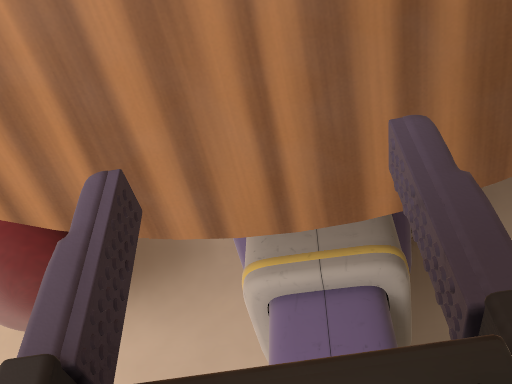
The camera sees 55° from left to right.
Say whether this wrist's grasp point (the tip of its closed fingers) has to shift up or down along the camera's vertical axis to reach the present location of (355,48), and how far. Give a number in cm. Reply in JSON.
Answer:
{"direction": "up", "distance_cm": 7.5}

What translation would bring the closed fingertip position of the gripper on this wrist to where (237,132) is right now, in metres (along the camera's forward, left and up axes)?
(0.185, 0.012, 0.032)

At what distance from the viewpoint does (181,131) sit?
1.038ft

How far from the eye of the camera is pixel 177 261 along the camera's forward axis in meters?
1.137

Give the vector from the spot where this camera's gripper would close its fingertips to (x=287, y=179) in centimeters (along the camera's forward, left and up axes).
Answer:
(20.8, -2.1, 0.2)

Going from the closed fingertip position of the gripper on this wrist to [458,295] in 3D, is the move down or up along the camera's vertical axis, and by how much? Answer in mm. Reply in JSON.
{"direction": "down", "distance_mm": 25}

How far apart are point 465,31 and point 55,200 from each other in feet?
0.959

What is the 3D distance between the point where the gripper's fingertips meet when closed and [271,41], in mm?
167

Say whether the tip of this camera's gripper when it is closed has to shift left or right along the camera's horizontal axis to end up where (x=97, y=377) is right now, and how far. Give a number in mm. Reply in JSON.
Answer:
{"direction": "left", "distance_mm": 31}

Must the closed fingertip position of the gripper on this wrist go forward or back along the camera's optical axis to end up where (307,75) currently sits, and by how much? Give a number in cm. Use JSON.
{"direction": "forward", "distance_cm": 15.9}

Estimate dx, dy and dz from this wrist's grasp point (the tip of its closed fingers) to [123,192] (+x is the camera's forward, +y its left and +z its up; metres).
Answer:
(-0.005, 0.034, -0.007)

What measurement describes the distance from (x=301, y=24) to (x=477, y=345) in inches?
9.22

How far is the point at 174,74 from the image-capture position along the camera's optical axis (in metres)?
0.291

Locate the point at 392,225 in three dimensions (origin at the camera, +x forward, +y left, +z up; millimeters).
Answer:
(612, -171, -42)

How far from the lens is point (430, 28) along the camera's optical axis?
26.9cm

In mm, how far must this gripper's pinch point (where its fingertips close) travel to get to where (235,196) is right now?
219

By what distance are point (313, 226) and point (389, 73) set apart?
0.128 meters

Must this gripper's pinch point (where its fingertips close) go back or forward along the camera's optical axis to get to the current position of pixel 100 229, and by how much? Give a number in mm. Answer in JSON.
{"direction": "back", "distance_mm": 18}

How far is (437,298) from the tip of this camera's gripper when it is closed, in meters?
0.056

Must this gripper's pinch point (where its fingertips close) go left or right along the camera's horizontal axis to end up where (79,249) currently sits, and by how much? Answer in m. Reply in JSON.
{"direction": "left", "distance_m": 0.039}
